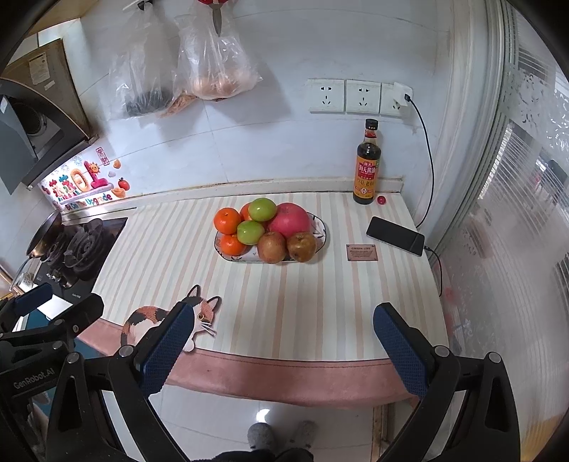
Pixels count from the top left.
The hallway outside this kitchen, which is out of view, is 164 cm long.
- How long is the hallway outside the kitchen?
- 164 cm
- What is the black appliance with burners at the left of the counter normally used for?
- Cooking food
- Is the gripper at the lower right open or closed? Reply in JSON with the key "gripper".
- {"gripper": "open"}
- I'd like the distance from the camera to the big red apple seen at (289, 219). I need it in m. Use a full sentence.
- Measured from the camera, the big red apple seen at (289, 219) is 0.49m away.
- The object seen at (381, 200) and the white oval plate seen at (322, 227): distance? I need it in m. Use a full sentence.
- The straight-line distance between the object seen at (381, 200) and the white oval plate seen at (322, 227) is 0.22m.
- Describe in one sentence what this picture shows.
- Black robotic grippers reach toward a striped kitchen counter that holds a plate of colorful fruit, a bottle of dark liquid and a black phone-like device, with a stove at the left.
